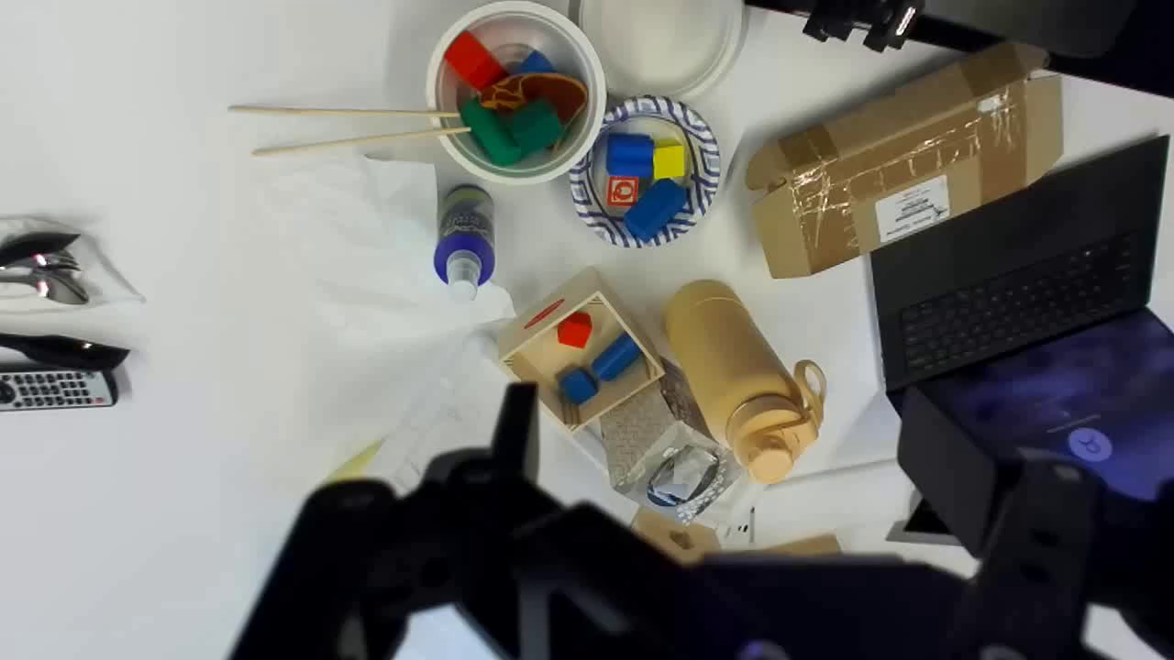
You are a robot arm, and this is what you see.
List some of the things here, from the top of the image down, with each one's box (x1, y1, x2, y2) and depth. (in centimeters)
white bowl: [426, 0, 606, 184], 61.2 cm
brown cardboard box: [747, 44, 1062, 279], 66.3 cm
blue block: [513, 50, 556, 74], 61.1 cm
blue striped paper plate: [570, 95, 722, 248], 67.1 cm
green block: [460, 98, 523, 167], 60.7 cm
green block: [509, 99, 563, 157], 57.1 cm
blue block: [606, 133, 655, 178], 64.5 cm
black laptop: [871, 137, 1169, 412], 78.9 cm
yellow block: [653, 139, 686, 180], 65.4 cm
blue block: [624, 179, 686, 241], 67.4 cm
purple glue bottle: [434, 185, 495, 301], 54.7 cm
small wooden box: [498, 268, 665, 432], 77.1 cm
tan water bottle: [665, 280, 826, 484], 58.8 cm
blue block: [592, 334, 640, 381], 76.9 cm
remote control: [0, 368, 118, 412], 71.2 cm
blue block: [559, 368, 598, 405], 78.8 cm

